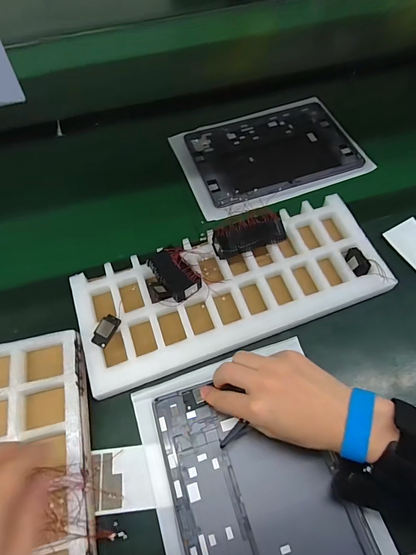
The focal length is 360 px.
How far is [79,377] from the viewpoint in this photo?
39.2 centimetres

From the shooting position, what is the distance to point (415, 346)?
16.36 inches

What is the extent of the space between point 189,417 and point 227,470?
64mm

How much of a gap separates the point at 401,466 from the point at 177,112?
28.31 inches

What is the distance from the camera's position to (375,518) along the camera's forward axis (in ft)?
1.105

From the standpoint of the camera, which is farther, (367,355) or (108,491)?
(367,355)

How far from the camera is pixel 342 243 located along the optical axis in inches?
17.91

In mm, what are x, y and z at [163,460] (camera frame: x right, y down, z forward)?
(-46, 186, 364)

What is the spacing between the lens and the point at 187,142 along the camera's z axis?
596mm

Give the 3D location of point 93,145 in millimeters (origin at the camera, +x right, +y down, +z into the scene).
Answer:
(-238, -275, 743)

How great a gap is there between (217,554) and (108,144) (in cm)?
71.6

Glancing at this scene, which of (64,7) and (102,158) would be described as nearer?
(102,158)

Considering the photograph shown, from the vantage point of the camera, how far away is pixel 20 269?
69.1cm

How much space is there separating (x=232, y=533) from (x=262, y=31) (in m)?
1.110

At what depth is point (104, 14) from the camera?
2.128m

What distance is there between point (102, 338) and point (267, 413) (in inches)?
7.85

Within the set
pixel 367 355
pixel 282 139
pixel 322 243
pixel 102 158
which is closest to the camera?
pixel 367 355

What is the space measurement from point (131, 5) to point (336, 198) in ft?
7.583

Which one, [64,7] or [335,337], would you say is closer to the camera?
[335,337]

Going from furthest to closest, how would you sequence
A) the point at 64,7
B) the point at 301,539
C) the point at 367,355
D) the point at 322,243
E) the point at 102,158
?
1. the point at 64,7
2. the point at 102,158
3. the point at 322,243
4. the point at 367,355
5. the point at 301,539

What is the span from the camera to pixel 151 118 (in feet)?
2.469

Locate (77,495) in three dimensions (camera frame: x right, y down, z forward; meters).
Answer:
(-0.118, 0.197, 0.322)

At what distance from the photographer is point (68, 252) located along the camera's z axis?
73.9 cm
